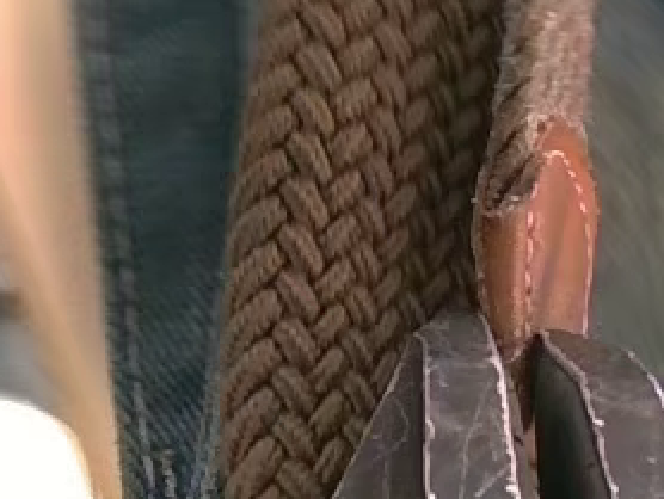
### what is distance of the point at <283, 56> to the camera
11.5 centimeters

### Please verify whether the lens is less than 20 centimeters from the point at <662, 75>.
Yes

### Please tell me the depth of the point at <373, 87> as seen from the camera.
11.0 centimeters

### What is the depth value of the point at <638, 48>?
15.9 centimeters

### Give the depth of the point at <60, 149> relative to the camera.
15.2 centimeters

